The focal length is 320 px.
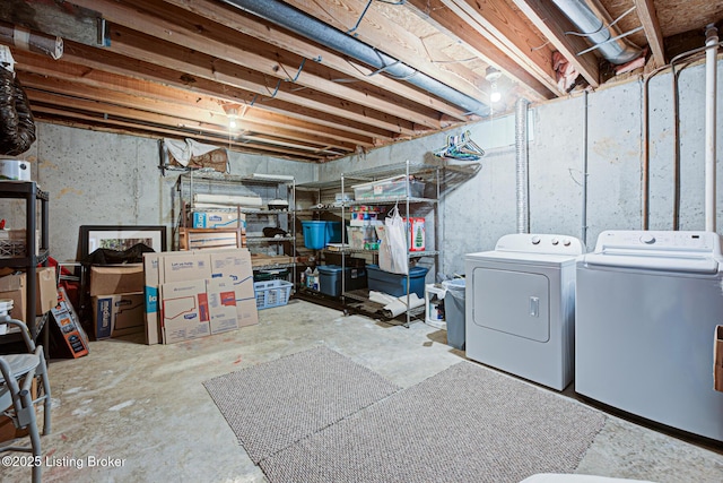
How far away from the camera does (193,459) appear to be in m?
1.53

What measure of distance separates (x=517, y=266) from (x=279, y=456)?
1.88m

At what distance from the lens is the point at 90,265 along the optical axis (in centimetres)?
348

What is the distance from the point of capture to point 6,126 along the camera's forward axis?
2094 millimetres

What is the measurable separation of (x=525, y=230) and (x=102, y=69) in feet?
12.1

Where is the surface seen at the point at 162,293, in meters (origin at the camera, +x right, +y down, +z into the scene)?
(-1.90, 0.50, 3.05)

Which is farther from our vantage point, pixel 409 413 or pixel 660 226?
pixel 660 226

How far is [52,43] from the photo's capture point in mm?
1872

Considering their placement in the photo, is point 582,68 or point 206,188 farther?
point 206,188

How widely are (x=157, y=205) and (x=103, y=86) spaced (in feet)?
6.32

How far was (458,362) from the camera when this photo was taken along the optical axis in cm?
255

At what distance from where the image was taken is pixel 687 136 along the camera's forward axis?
2.25 meters

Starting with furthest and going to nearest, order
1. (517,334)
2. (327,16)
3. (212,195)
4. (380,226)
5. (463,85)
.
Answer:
(212,195)
(380,226)
(463,85)
(517,334)
(327,16)

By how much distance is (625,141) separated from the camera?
2.50 metres

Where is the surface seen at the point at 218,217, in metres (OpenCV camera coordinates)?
(-1.81, -0.30, 4.05)

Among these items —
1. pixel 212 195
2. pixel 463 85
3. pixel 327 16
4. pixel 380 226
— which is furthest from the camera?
pixel 212 195

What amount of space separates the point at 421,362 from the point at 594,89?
8.65 feet

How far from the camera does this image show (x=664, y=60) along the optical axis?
2.27 metres

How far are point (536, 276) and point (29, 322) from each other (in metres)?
3.24

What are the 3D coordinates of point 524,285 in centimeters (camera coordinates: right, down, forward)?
(114, 31, 224)

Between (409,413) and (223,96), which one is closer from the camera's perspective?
(409,413)

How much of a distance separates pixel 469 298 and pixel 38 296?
10.1ft

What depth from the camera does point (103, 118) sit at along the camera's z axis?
3516 millimetres
